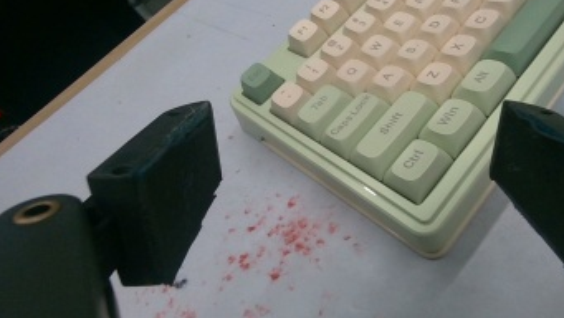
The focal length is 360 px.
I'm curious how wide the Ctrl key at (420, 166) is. ~1.7 cm.
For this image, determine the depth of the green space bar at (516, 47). ~15.0 cm.
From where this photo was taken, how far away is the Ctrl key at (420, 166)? ~13.4 cm.
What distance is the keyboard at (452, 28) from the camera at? ~17.2 cm.
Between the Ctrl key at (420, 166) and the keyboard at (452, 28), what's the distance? ~7.8 cm.
